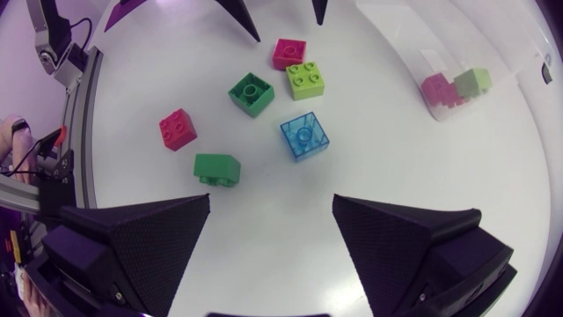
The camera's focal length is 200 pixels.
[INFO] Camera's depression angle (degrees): 75
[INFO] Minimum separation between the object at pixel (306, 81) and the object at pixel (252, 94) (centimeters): 1.7
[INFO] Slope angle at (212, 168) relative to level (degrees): 0
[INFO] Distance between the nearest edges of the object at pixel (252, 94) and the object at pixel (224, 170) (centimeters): 4.4
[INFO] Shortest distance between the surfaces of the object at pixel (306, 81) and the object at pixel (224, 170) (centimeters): 8.1
